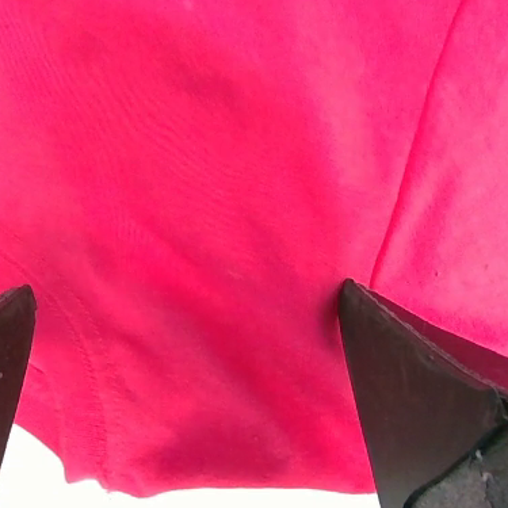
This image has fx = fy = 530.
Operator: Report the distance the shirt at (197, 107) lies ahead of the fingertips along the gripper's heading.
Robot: About 1.6 in.
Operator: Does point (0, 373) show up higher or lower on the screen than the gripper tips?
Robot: Lower.
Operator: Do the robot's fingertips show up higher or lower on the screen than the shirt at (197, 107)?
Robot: Lower.
